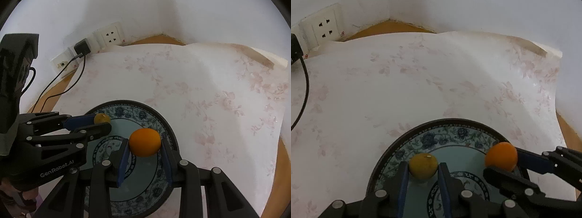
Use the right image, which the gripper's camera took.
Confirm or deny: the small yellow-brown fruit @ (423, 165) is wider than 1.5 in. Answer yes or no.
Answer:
no
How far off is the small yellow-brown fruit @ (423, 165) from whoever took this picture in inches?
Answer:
4 in
